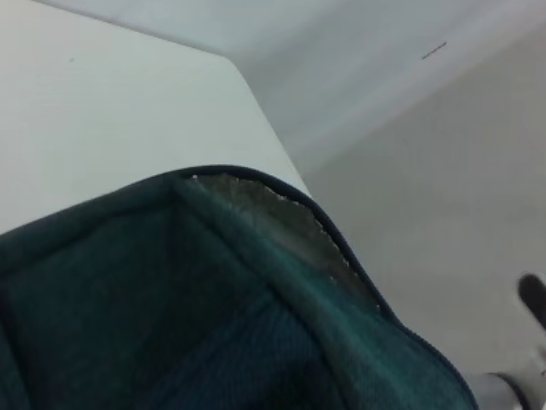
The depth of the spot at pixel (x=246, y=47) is 85.3 centimetres.
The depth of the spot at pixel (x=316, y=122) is 129.1 centimetres.
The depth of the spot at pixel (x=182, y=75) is 73.2 centimetres.
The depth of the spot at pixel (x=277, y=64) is 94.9 centimetres.
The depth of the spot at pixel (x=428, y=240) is 158.3 centimetres.
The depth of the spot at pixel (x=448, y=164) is 155.3 centimetres.
